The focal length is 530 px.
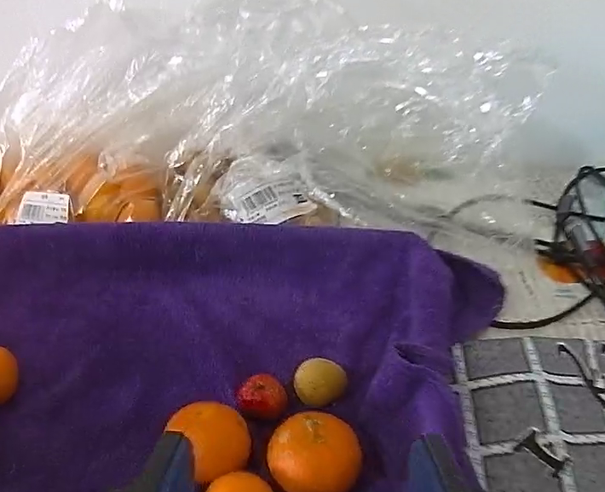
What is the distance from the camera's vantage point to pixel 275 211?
342mm

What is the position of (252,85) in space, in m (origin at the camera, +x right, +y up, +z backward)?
(-0.036, 0.120, -0.378)

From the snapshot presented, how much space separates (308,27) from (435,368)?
26.2 centimetres

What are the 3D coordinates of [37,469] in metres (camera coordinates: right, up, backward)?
(-0.135, -0.109, -0.224)

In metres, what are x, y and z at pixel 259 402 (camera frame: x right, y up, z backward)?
(-0.020, -0.073, -0.239)

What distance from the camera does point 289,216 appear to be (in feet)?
1.116

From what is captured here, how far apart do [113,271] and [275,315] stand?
11.4 cm

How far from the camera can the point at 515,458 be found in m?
0.225

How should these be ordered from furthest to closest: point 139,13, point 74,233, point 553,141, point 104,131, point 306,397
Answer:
point 553,141
point 104,131
point 139,13
point 74,233
point 306,397

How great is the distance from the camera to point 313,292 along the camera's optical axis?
12.31 inches

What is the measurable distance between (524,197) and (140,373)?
0.961 ft

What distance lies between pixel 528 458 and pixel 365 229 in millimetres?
159

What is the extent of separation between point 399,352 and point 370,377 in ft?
0.116

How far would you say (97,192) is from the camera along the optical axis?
14.52 inches

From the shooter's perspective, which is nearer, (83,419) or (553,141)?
(83,419)

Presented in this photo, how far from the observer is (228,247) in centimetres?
32.1

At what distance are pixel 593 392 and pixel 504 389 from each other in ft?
0.186

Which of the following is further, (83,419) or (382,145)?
(382,145)

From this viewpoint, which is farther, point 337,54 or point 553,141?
point 553,141

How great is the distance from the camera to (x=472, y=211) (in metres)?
0.367

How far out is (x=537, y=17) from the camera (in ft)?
1.253

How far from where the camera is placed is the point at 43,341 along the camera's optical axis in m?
0.293

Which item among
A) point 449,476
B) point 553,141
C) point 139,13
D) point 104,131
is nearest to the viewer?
point 449,476
